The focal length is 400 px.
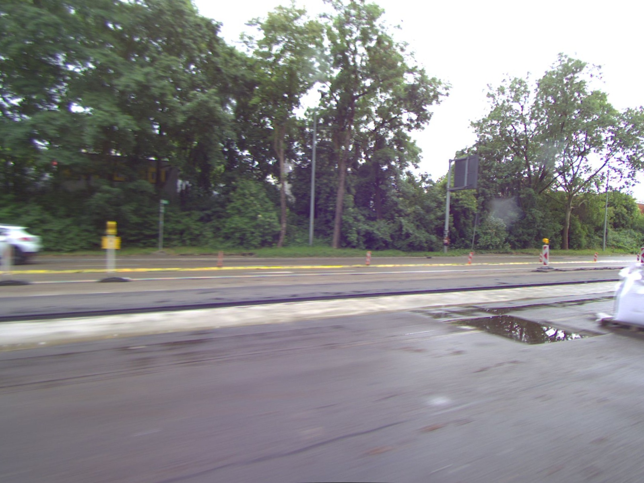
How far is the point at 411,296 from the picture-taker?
396 inches

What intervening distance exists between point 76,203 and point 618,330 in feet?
80.8

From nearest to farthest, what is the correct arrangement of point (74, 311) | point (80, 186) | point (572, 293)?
1. point (74, 311)
2. point (572, 293)
3. point (80, 186)

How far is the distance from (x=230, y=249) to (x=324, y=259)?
6161 millimetres

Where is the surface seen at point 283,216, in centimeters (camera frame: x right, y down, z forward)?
(-247, -155, 2616)

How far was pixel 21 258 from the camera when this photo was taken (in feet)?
56.6

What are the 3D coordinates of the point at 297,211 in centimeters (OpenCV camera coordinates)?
(-187, -221, 3089)

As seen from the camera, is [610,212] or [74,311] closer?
[74,311]

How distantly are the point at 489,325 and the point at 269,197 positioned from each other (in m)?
24.7

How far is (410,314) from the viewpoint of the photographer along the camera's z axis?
306 inches

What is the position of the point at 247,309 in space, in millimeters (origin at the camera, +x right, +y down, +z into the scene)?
(-1478, 1313, 8061)

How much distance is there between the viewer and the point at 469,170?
29075mm

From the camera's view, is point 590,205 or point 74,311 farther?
point 590,205

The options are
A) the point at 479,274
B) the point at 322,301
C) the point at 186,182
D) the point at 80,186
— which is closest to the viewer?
the point at 322,301

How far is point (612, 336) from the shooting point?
6.25 meters

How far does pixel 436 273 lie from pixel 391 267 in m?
2.43

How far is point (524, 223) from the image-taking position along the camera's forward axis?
124ft

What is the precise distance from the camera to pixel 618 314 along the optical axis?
697 cm

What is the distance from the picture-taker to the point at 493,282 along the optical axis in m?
12.7

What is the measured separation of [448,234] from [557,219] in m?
16.3

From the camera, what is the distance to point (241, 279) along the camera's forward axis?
1137cm

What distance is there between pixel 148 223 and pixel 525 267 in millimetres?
20584

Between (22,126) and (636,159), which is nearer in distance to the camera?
(22,126)
